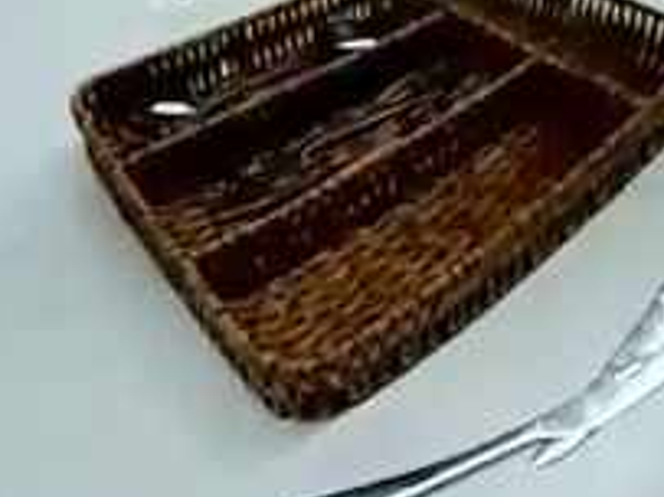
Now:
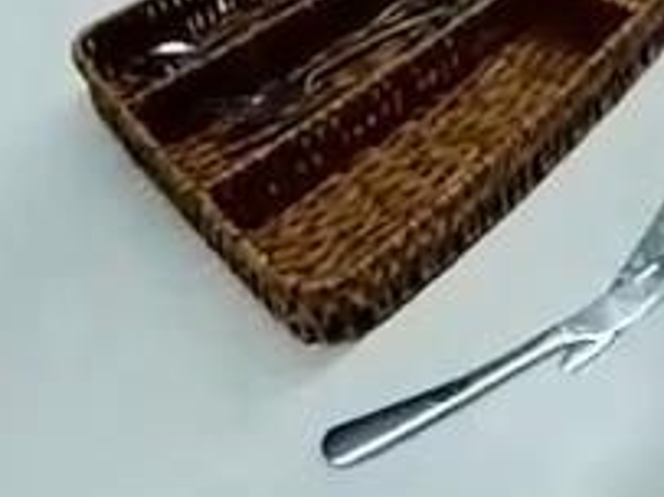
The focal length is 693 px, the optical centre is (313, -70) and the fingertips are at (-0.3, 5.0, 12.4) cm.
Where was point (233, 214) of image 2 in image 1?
[218, 285]
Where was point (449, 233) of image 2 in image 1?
[433, 322]
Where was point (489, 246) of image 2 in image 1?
[472, 336]
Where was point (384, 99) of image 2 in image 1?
[379, 181]
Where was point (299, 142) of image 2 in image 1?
[290, 218]
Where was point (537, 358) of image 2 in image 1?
[509, 451]
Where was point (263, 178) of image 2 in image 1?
[250, 250]
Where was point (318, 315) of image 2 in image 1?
[293, 393]
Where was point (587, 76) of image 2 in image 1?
[585, 172]
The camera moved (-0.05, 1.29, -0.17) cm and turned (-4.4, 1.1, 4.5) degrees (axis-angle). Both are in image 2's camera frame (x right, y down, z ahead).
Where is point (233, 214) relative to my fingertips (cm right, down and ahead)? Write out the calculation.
In image 1: (218, 285)
Lens distortion: too large to triangulate
Depth ~ 31.8 cm
Right of the camera ~ -3.9 cm
Down from the camera ~ 13.9 cm
Offset = (right, down, depth) - fingertips = (-3.9, 13.9, 31.8) - (-0.3, 5.0, 12.4) = (-3.6, 8.9, 19.4) cm
Would the fingertips close on that exact spot? no
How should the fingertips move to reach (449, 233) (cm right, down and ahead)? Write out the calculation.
In image 1: (433, 322)
Lens distortion: too large to triangulate
Depth ~ 28.9 cm
Right of the camera ~ 6.2 cm
Down from the camera ~ 13.8 cm
Offset = (right, down, depth) - fingertips = (6.2, 13.8, 28.9) - (-0.3, 5.0, 12.4) = (6.5, 8.8, 16.5) cm
Would the fingertips close on that exact spot? no
